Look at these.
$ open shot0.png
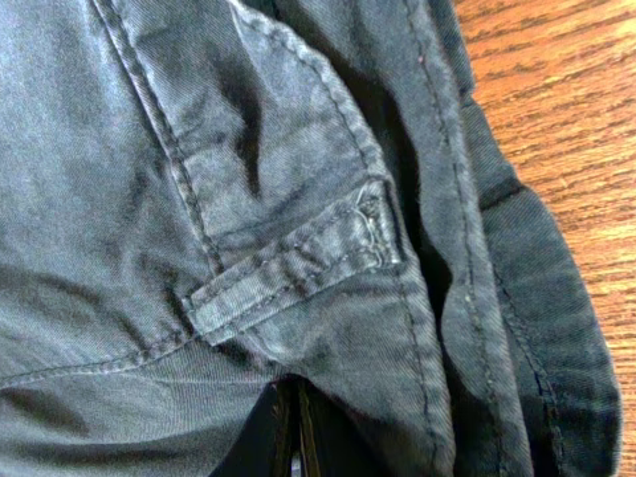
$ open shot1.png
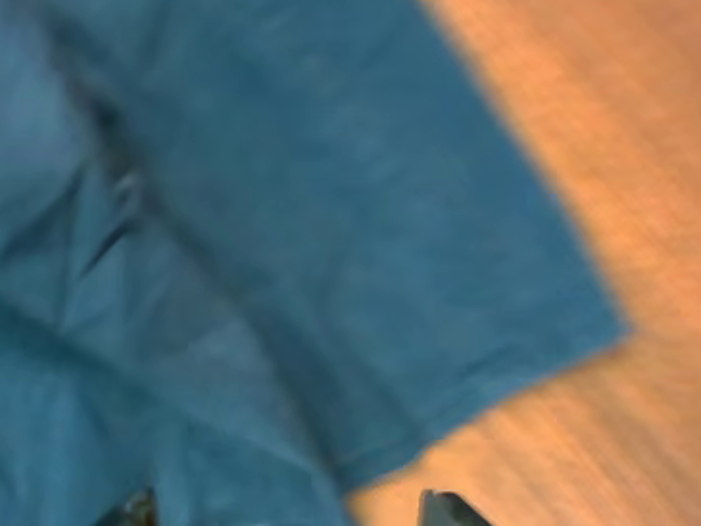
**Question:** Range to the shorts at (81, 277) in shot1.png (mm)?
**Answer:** 229 mm

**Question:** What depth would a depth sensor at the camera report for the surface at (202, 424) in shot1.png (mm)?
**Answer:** 225 mm

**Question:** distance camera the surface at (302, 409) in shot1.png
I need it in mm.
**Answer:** 237 mm

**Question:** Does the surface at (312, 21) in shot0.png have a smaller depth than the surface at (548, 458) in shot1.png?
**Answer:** yes

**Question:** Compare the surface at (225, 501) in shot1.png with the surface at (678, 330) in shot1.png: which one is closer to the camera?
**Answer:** the surface at (225, 501) in shot1.png

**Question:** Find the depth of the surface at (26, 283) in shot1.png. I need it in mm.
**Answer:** 227 mm

